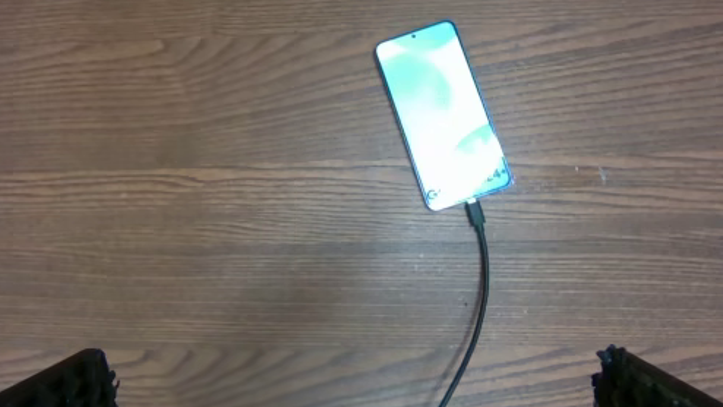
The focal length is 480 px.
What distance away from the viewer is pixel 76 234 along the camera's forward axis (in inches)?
16.57

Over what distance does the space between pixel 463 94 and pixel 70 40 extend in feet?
1.212

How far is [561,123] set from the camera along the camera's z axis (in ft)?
1.384

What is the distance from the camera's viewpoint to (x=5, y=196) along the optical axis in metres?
0.426

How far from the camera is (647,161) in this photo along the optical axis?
16.41 inches

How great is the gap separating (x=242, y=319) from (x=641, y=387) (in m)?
0.371

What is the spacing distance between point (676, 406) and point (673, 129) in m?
0.423

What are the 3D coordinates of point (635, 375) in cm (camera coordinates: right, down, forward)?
(4.6, 2.9, 8.0)

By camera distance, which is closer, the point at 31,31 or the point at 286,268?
the point at 286,268

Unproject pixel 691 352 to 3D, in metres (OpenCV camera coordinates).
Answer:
(0.273, 0.123, 0.400)

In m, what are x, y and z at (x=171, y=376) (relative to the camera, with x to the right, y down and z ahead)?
(-0.166, 0.152, 0.406)

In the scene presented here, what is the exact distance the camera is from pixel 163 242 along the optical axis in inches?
16.47

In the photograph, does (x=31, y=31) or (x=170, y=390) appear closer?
(x=170, y=390)

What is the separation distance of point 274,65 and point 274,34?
29 millimetres

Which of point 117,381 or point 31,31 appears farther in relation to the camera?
point 31,31

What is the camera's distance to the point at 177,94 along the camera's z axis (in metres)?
0.432

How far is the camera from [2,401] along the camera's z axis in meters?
0.068

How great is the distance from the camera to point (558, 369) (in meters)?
0.400

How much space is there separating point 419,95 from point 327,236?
14.6 centimetres

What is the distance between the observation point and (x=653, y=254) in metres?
0.409

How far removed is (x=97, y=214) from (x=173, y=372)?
0.158 metres
